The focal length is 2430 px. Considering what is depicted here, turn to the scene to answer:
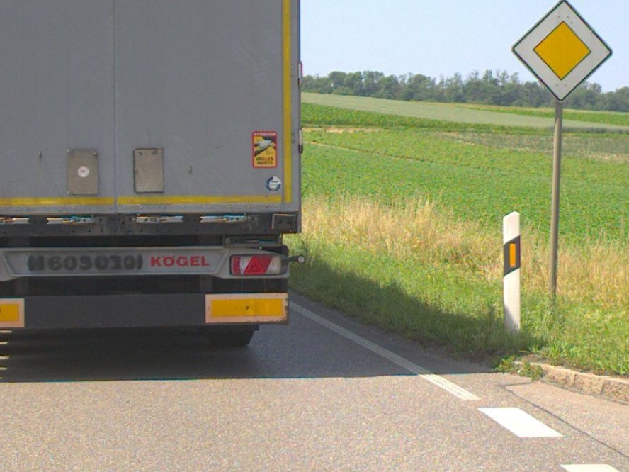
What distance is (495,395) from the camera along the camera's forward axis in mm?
15543

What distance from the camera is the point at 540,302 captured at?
2181 cm

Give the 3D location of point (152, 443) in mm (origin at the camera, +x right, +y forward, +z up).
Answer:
(-885, 13290, -1122)

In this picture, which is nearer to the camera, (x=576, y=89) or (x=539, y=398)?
(x=539, y=398)

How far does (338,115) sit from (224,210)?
0.97 meters

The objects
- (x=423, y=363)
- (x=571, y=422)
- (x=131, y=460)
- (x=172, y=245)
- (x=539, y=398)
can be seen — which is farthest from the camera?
(x=172, y=245)

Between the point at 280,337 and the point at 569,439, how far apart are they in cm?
529

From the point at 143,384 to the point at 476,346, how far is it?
3.13m

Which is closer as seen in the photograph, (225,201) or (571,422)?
(571,422)

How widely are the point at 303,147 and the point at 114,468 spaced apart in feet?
13.8

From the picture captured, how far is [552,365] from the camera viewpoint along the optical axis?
1660cm

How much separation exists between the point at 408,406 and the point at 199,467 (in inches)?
124

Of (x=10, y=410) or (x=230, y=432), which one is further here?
(x=10, y=410)

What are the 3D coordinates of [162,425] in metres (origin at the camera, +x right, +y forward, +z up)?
(-0.88, 14.09, -1.09)

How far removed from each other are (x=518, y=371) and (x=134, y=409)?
3029 millimetres

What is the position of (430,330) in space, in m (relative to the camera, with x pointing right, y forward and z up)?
(0.96, 20.12, -0.78)

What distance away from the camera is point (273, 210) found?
1600 cm

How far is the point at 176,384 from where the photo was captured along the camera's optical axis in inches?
651

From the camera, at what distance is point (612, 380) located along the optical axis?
15.3 meters

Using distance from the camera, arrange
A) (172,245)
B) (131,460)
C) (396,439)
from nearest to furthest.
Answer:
(131,460), (396,439), (172,245)

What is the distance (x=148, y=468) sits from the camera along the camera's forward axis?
39.9 ft

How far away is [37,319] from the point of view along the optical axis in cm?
1609

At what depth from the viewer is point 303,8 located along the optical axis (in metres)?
15.7
